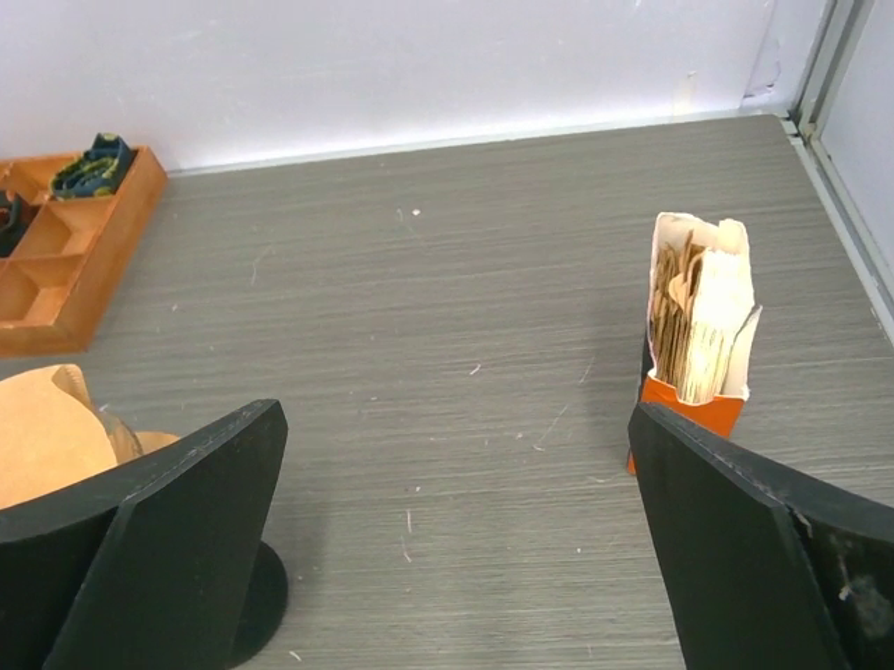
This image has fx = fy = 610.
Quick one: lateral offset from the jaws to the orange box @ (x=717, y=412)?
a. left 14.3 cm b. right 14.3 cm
b.
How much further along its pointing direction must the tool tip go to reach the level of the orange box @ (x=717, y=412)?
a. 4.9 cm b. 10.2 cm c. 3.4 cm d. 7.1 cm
b.
